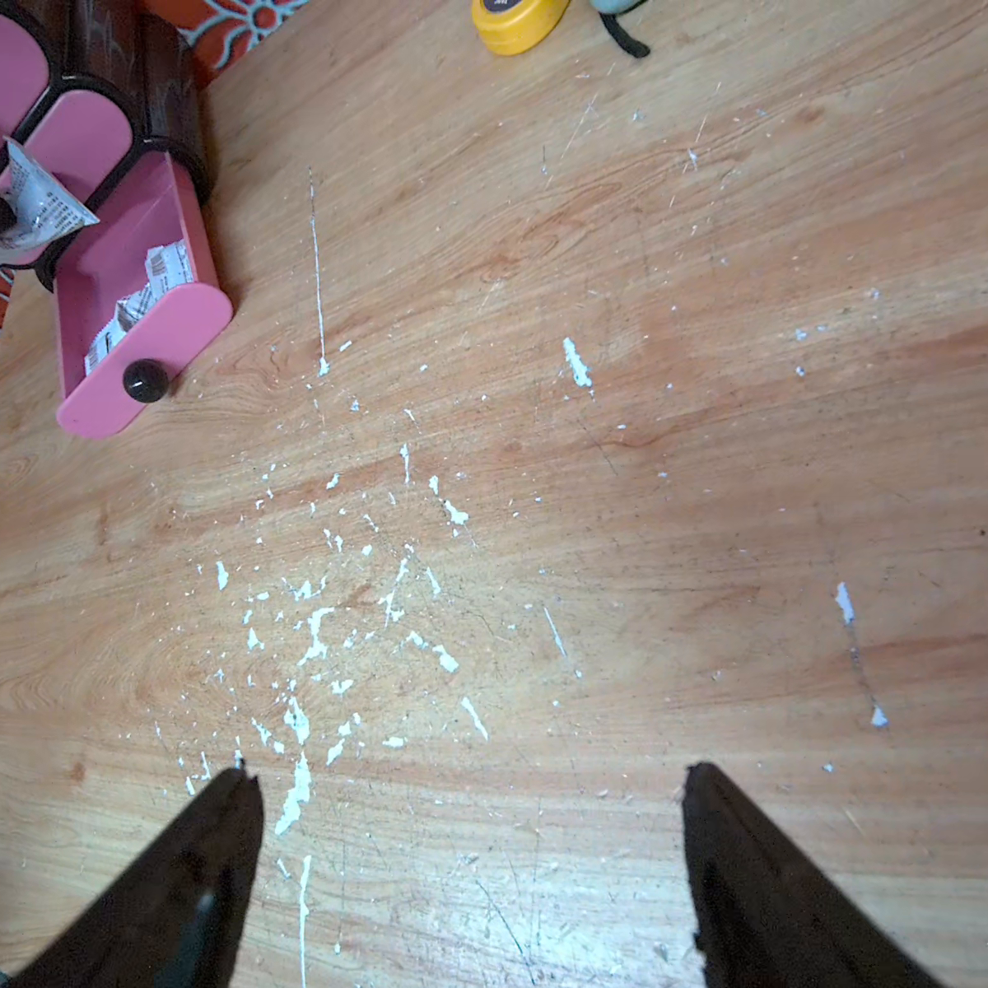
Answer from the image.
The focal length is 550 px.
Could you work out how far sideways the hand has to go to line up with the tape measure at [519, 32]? Right by 2.7 cm
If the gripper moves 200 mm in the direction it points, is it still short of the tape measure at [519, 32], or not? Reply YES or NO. YES
